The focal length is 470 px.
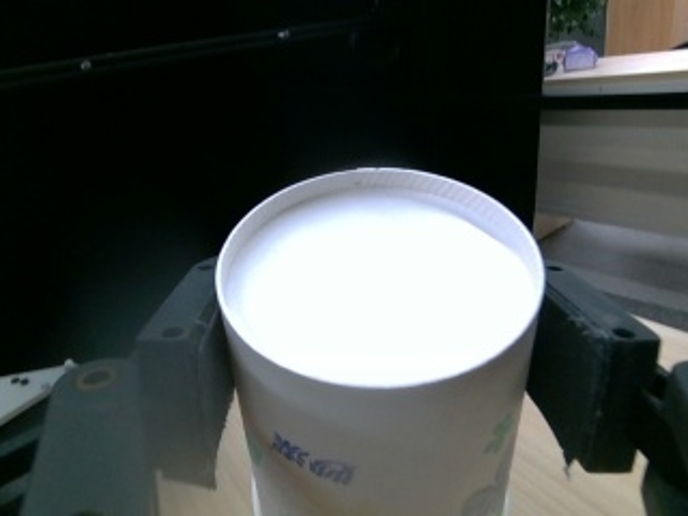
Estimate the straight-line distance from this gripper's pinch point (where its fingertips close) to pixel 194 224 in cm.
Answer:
75.6

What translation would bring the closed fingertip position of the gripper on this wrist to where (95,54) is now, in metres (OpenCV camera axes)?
(-0.377, -0.310, 0.571)

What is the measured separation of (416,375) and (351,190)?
53mm

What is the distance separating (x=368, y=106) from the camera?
1.061 metres

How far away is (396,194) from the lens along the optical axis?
0.106m

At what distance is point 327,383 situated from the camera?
0.067 metres

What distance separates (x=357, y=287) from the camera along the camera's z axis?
84 millimetres

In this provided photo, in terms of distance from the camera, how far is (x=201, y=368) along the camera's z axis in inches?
2.83

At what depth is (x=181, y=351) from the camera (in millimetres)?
70

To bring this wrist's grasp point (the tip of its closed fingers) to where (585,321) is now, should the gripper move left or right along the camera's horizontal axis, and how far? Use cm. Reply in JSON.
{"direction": "right", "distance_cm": 3.4}

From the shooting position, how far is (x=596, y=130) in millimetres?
1464

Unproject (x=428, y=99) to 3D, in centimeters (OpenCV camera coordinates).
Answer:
(21.3, -39.9, 118.3)

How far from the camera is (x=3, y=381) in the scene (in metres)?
0.268

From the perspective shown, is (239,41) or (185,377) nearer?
(185,377)

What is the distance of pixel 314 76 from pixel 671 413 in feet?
3.172

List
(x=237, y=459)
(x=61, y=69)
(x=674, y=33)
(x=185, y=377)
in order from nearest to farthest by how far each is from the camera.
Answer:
(x=185, y=377) → (x=237, y=459) → (x=61, y=69) → (x=674, y=33)

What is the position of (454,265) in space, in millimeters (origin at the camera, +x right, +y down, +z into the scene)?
(20, 1, 86)

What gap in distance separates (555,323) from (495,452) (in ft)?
0.083

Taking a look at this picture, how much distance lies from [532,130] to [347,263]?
1.424 metres

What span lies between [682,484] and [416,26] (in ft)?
3.948

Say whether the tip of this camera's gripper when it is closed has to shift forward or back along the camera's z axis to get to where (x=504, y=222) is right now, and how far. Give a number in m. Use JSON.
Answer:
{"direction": "back", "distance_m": 0.022}

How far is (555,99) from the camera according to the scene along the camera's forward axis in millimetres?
1275

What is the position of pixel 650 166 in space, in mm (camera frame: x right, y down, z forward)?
(899, -269, 1387)

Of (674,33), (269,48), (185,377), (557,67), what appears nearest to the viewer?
(185,377)

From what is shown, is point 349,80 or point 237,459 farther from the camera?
point 349,80

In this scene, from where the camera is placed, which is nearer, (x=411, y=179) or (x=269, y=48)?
(x=411, y=179)
